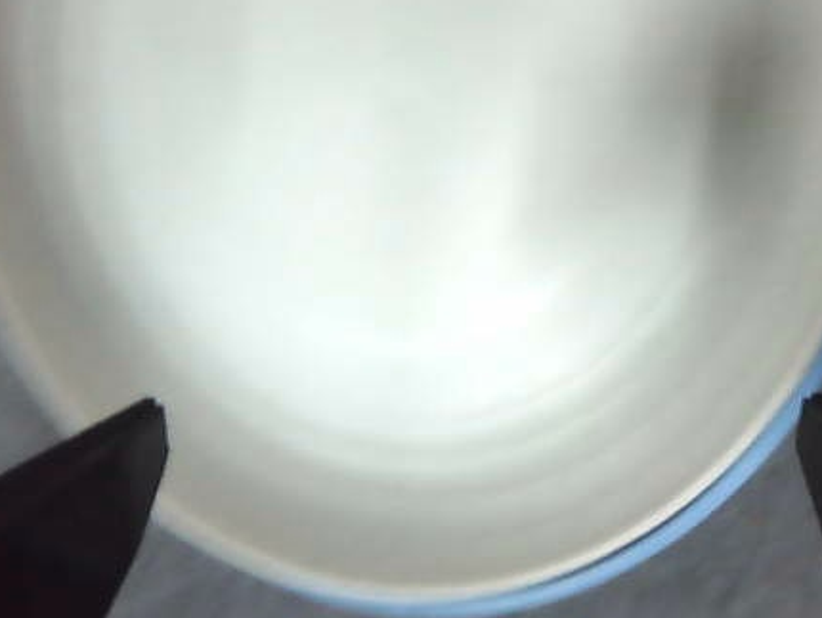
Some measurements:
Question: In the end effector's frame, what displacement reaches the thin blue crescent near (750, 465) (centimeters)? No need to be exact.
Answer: 5 cm right, 2 cm down, 2 cm forward.

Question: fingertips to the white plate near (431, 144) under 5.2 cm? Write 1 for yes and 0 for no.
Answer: 0

